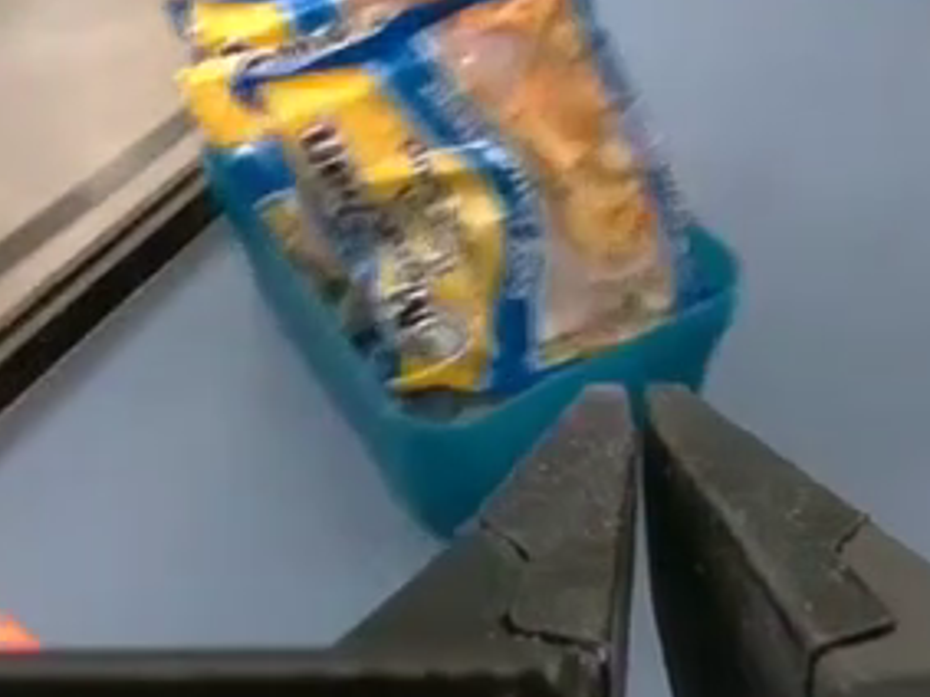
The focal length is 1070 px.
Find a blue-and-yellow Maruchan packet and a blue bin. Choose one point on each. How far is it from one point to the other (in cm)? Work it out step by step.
Blue-and-yellow Maruchan packet: pixel (455, 123), depth ≈ 32.2 cm
Blue bin: pixel (448, 461), depth ≈ 30.5 cm
Difference in the image plane ≈ 9.9 cm
Depth difference = 32.2 - 30.5 = 1.7 cm
Distance = √(difference in the image plane² + depth difference²) = √(9.9² + 1.7²) = 10.0 cm
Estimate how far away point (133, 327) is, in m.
0.42
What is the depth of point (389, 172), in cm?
31.6
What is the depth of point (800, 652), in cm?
6.0
